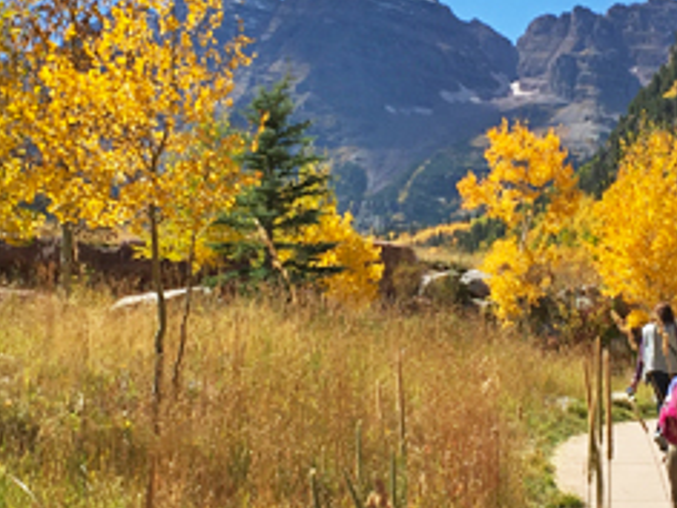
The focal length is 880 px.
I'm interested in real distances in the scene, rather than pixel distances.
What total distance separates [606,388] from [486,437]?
3.37 m

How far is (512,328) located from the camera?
54.2 ft

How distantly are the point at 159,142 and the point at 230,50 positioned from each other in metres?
0.98

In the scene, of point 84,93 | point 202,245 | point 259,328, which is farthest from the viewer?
point 202,245

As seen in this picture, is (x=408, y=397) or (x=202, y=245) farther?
(x=202, y=245)

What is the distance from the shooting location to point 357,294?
785 inches

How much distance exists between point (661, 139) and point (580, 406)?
36.3ft

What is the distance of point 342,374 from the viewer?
623 cm

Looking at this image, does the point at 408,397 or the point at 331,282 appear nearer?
the point at 408,397

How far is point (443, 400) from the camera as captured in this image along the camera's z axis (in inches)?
235

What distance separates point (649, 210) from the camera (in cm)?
1906

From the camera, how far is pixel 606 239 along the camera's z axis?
65.2ft

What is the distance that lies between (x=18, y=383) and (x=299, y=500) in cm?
426

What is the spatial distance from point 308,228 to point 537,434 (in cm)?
1200

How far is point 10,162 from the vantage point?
8.76m

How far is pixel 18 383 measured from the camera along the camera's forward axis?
7.83 meters

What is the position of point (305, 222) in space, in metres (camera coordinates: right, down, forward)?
(-0.75, -0.72, 20.34)

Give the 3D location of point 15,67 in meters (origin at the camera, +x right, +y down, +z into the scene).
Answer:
(-3.16, -1.83, 8.82)

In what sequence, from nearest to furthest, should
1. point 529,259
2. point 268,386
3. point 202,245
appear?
point 268,386
point 202,245
point 529,259

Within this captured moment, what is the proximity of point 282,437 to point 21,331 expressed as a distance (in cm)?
622

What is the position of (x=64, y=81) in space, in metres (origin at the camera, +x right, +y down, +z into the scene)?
(-2.26, -1.42, 7.40)

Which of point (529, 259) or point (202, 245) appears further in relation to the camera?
point (529, 259)

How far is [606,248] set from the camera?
64.9ft
